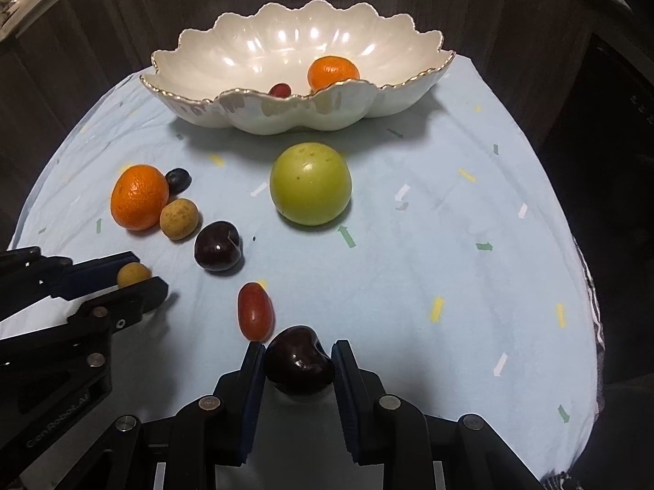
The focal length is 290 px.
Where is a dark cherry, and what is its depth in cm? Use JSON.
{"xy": [297, 364], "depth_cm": 10.2}
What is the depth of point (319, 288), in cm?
15.3
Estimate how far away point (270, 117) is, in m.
0.16
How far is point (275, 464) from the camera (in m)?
0.12
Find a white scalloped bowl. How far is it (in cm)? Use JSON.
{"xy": [215, 79], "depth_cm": 25.2}
